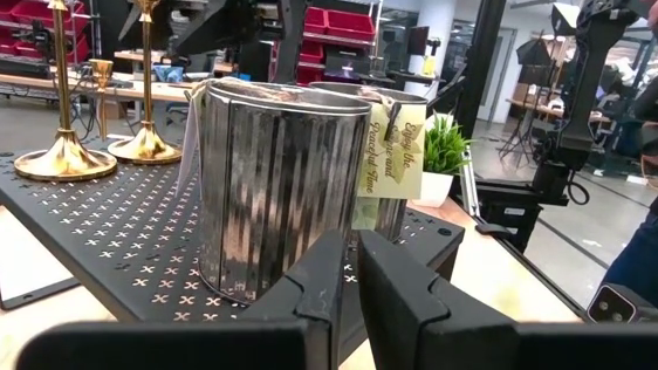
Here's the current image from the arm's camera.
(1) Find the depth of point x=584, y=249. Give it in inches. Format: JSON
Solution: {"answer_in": 106.5}
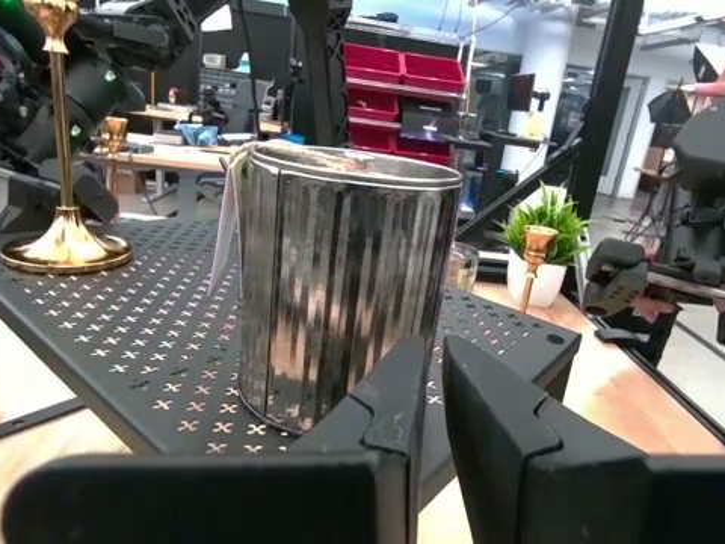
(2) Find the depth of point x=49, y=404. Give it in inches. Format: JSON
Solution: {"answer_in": 15.1}
